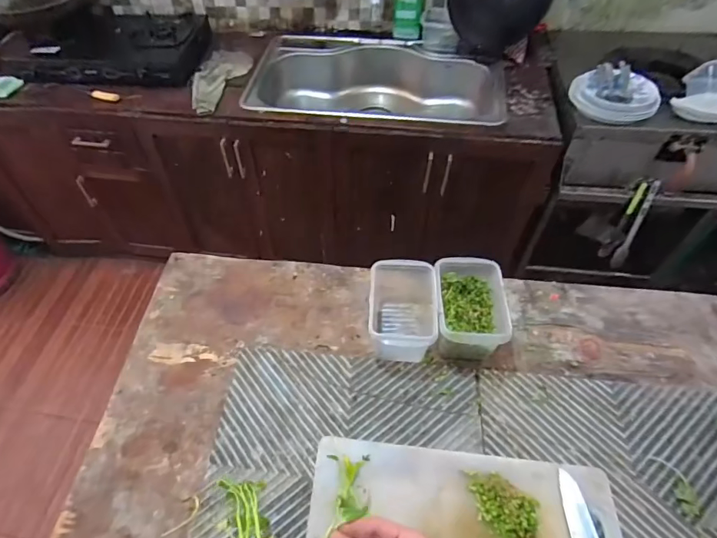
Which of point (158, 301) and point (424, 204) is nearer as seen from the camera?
point (158, 301)

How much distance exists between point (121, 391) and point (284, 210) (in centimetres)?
108.2

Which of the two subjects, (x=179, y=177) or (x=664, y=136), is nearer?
(x=664, y=136)

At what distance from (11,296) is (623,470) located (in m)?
2.414

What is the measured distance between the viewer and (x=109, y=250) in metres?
1.965

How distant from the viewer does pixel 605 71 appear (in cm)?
131.2

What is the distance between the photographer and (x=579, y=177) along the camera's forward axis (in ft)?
4.525

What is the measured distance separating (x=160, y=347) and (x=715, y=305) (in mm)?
976

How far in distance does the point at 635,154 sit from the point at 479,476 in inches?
44.32

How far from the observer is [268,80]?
1647 millimetres

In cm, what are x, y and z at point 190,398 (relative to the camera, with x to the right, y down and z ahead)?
(-27.7, 21.3, 68.0)

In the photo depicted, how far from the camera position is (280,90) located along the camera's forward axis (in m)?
1.682

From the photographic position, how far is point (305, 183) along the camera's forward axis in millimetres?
1557

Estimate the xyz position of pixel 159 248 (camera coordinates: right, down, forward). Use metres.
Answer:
(-0.937, -0.092, 1.968)

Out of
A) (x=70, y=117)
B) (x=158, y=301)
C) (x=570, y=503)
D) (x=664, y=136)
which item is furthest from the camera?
(x=70, y=117)

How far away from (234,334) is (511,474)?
0.487m

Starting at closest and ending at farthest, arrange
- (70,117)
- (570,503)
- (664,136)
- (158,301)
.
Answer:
(570,503), (158,301), (664,136), (70,117)

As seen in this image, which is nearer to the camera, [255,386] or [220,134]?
[255,386]

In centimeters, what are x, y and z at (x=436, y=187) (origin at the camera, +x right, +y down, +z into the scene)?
(24.2, -25.5, 143.6)

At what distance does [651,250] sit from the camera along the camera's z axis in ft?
5.773

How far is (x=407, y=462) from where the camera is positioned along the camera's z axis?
618 millimetres

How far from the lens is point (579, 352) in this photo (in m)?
0.752

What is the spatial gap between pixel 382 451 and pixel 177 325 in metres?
0.426
